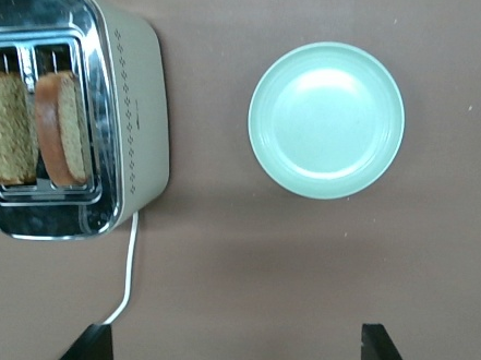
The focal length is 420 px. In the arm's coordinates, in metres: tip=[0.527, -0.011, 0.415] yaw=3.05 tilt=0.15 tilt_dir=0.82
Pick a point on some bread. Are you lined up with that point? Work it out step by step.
Bread: at (0, 123)
Going straight down, the gripper lands at: (286, 154)
Error right in the picture ≈ -0.262 m
Error up in the picture ≈ 0.061 m
Picture right, in the arm's axes = (cos(yaw), sin(yaw)) = (cos(3.05), sin(3.05)) = (-0.996, 0.091)
Picture up, in the arm's axes = (-sin(yaw), cos(yaw)) = (-0.091, -0.996)
Move = error right × picture right + error up × picture up = -0.262 × (-0.996, 0.091) + 0.061 × (-0.091, -0.996) = (0.255, -0.085) m
New position = tip + move = (0.527, -0.011) + (0.255, -0.085) = (0.782, -0.096) m
Length of the move = √(0.255² + (-0.085)²) = 0.269 m
Lined up (within 0.02 m)? 0.269 ≥ 0.02, so no
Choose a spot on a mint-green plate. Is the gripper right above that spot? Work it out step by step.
Mint-green plate: at (324, 119)
Going straight down, the gripper lands at: (286, 154)
Error right in the picture ≈ 0.051 m
Error up in the picture ≈ 0.047 m
Picture right, in the arm's axes = (cos(yaw), sin(yaw)) = (cos(3.05), sin(3.05)) = (-0.996, 0.091)
Picture up, in the arm's axes = (-sin(yaw), cos(yaw)) = (-0.091, -0.996)
Move = error right × picture right + error up × picture up = 0.051 × (-0.996, 0.091) + 0.047 × (-0.091, -0.996) = (-0.055, -0.042) m
New position = tip + move = (0.527, -0.011) + (-0.055, -0.042) = (0.472, -0.053) m
Length of the move = √((-0.055)² + (-0.042)²) = 0.069 m
Lined up (within 0.02 m)? 0.069 ≥ 0.02, so no
